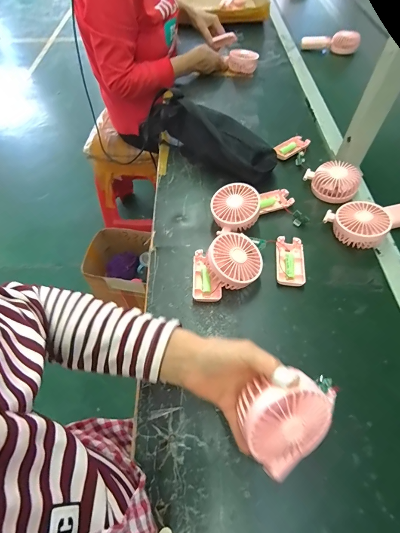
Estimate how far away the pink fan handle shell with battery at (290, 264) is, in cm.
49.6
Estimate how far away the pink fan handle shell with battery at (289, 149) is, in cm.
66.9
